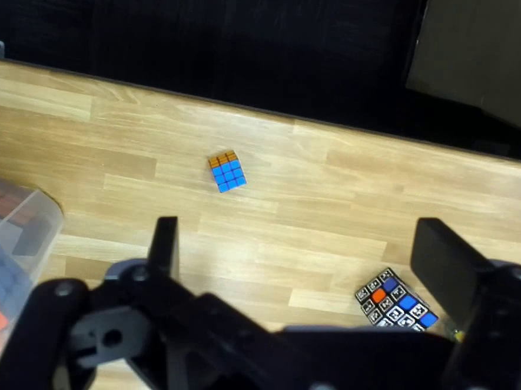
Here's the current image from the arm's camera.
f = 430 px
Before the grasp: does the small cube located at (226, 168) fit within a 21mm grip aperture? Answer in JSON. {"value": false}
